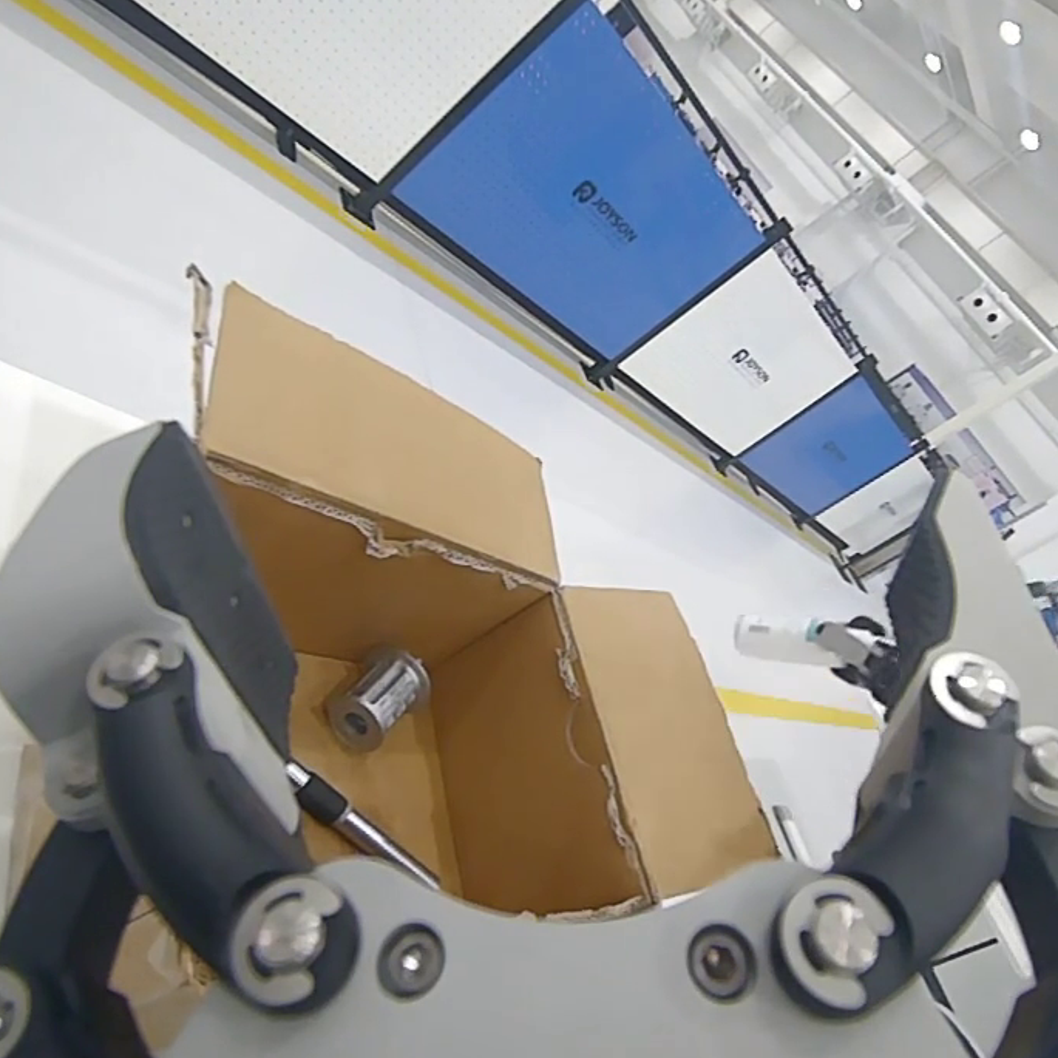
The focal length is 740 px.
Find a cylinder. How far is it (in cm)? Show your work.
Pixel: (374, 698)
Opposite edges: (339, 738), (418, 659)
Span in the image = sqrt((418 - 339)^2 + (738 - 659)^2) = 112 px
Real span ≈ 7.6 cm
Depth = focal length * real span / span in the image = 740 * 7.6 / 112 = 50.2 cm
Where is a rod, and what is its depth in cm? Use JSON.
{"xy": [348, 822], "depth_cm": 47.9}
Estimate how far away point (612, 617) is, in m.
0.61
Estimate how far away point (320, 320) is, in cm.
200.2
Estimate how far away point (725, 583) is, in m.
3.50
